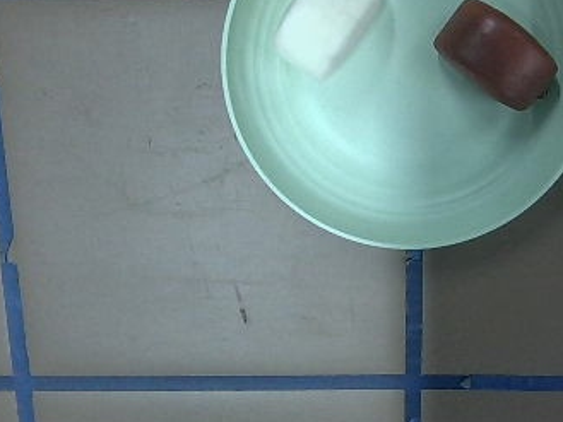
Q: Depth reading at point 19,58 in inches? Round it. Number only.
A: 18
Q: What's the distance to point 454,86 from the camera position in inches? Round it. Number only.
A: 17
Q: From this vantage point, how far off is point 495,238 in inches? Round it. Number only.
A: 18
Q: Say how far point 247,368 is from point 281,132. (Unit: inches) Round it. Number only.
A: 6
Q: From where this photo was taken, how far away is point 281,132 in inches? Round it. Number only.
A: 17
